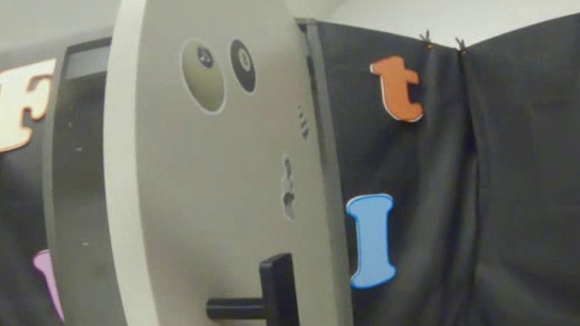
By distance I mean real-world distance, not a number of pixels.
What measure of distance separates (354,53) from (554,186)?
0.808 m

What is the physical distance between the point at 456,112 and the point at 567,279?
0.762 metres

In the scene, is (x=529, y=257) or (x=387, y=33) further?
(x=387, y=33)

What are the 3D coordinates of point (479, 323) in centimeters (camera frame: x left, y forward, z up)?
(-70.8, 101.7, -63.0)

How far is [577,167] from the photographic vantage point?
0.815 meters

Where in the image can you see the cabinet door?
(202, 216)

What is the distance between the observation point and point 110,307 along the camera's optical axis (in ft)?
1.601

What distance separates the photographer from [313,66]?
51.0 centimetres

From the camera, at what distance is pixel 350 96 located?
1.084m

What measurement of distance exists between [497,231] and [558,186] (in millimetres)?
297

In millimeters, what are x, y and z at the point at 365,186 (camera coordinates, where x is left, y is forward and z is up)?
(-224, 1032, -77)

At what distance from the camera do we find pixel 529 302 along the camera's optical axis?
0.864 metres

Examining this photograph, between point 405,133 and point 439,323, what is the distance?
2.499 ft

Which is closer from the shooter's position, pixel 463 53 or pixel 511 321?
pixel 511 321

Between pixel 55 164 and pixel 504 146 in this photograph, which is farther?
pixel 504 146

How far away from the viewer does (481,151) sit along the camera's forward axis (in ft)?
3.805

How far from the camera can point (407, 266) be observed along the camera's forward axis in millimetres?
1022

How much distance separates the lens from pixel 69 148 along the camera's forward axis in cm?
45.8
